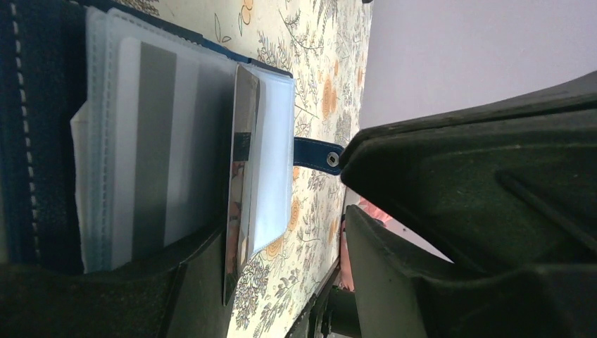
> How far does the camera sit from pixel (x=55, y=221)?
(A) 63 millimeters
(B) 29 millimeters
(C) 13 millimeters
A
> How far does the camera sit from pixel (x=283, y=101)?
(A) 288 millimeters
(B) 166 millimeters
B
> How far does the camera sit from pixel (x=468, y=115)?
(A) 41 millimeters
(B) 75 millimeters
B
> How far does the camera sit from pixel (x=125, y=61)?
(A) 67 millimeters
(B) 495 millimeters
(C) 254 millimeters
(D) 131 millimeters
A
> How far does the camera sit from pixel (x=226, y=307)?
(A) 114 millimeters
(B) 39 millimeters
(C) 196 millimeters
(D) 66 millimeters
A
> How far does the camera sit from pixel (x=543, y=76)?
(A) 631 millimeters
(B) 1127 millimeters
A
